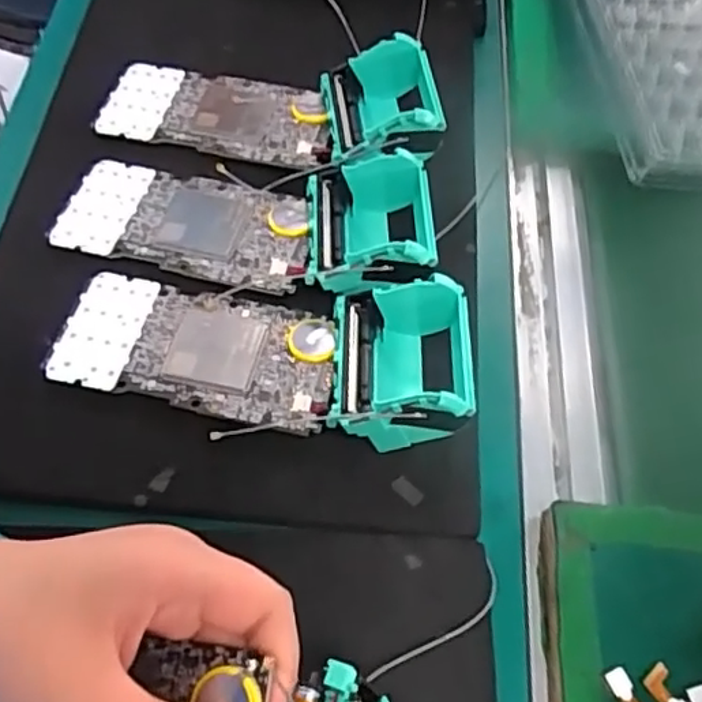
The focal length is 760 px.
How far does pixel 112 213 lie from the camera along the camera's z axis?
0.401 m

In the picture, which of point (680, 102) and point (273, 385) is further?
point (680, 102)

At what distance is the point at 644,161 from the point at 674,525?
0.725 ft

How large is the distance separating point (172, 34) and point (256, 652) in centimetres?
40.7

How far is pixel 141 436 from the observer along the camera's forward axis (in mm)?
342

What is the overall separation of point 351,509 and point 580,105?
1.019ft

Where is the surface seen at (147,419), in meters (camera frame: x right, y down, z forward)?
(-0.092, 0.031, 0.345)

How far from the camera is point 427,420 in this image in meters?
0.325

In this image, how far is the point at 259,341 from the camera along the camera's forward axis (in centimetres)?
36.5

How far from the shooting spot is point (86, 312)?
1.218ft

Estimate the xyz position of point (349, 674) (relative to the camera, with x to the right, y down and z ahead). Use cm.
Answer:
(0.0, 10.7, 25.2)

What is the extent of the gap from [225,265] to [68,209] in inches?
3.62

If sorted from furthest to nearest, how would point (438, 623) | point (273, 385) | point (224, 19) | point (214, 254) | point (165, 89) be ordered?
point (224, 19), point (165, 89), point (214, 254), point (273, 385), point (438, 623)

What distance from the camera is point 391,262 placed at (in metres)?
0.357

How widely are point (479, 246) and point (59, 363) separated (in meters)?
0.225

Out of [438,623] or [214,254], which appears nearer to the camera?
[438,623]

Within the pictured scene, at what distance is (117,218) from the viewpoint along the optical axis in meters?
0.401

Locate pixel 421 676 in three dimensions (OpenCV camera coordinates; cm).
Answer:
(2.7, 12.6, 29.5)

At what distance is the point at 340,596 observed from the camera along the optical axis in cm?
31.5

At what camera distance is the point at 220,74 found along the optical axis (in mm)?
469

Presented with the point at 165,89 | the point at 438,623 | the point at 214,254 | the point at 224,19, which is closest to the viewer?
the point at 438,623

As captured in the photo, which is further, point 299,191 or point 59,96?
point 59,96

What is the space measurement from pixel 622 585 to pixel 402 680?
0.331ft
